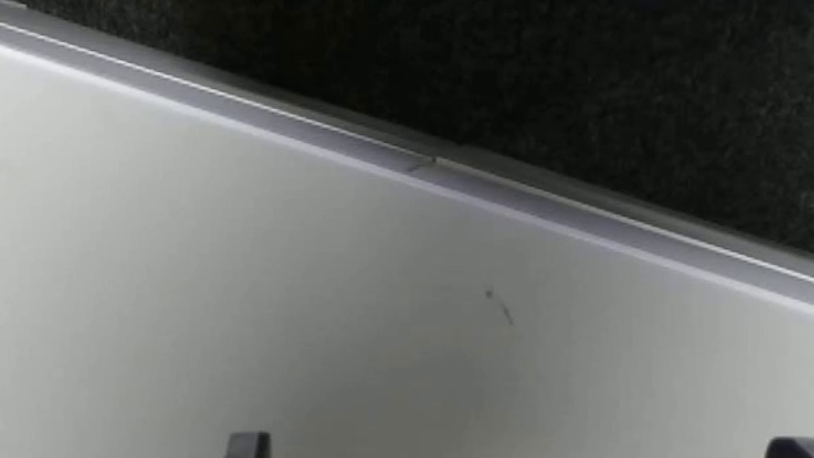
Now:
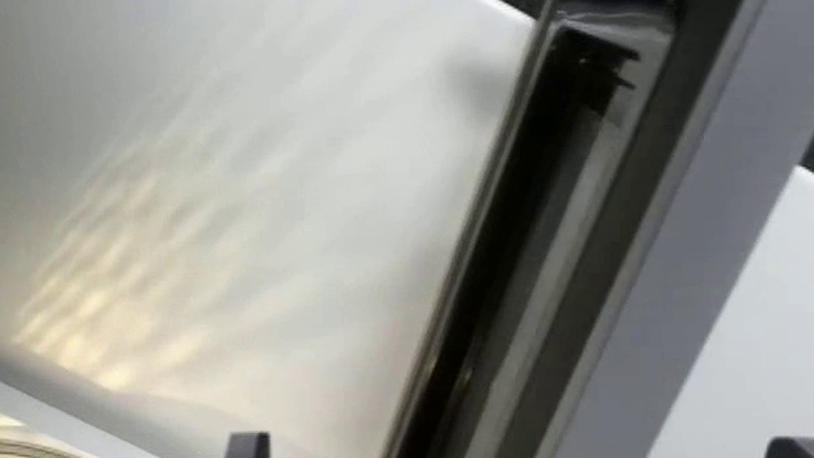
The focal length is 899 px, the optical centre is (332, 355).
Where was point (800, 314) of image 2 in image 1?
out of view
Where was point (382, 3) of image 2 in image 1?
out of view
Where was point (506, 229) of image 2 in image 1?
out of view
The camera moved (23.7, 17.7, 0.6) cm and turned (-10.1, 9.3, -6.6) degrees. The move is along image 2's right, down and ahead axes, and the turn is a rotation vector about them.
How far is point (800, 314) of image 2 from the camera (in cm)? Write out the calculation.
Same point in image 1: out of view, so can't triangulate
Depth by eye: about 47.5 cm
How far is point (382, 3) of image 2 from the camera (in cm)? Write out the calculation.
Same point in image 1: out of view, so can't triangulate
Depth by eye: about 43.1 cm
